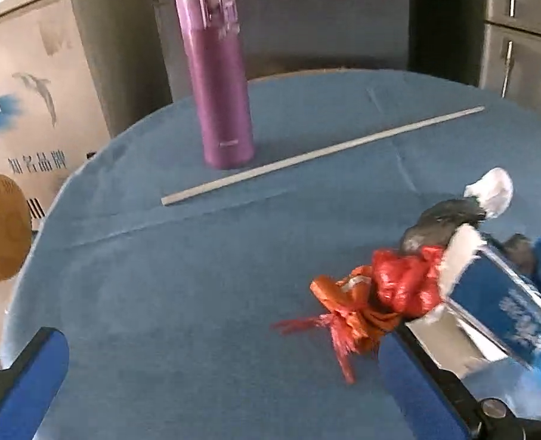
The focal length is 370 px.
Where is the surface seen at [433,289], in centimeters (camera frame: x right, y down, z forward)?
(11.6, 4.7, 23.7)

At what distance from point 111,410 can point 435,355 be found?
0.711 ft

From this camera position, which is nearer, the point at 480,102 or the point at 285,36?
the point at 480,102

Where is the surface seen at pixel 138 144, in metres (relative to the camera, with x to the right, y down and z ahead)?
(-0.195, -0.114, 0.517)

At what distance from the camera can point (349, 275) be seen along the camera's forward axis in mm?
295

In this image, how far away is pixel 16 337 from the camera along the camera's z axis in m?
0.256

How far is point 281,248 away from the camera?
0.340 m

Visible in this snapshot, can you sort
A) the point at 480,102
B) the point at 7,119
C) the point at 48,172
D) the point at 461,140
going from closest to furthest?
the point at 461,140
the point at 480,102
the point at 7,119
the point at 48,172

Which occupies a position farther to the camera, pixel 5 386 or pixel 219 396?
pixel 219 396

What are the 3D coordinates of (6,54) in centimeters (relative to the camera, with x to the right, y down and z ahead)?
(-72.3, -47.6, 75.7)

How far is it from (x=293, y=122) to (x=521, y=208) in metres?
0.341

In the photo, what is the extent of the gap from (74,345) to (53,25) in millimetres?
862

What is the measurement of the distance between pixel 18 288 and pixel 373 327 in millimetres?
325

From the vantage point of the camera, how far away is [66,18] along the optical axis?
723 mm

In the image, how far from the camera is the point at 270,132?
0.515m

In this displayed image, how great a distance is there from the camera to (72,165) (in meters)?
1.005

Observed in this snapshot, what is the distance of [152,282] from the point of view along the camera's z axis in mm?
314

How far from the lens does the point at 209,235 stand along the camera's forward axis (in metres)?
0.357

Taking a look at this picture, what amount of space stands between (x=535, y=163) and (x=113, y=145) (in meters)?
0.645

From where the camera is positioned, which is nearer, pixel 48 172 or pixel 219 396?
pixel 219 396

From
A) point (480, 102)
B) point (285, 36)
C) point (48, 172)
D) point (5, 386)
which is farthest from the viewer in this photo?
point (48, 172)

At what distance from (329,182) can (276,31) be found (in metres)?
0.484

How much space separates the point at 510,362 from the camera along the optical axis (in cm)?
22.9
